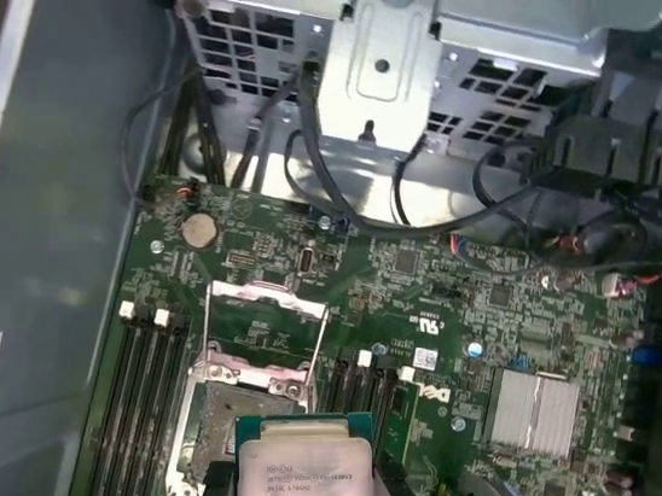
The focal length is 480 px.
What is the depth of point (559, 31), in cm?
20.6
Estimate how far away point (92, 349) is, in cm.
27.2
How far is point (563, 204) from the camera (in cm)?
28.4
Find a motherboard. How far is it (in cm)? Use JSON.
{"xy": [257, 307], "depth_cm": 28.2}
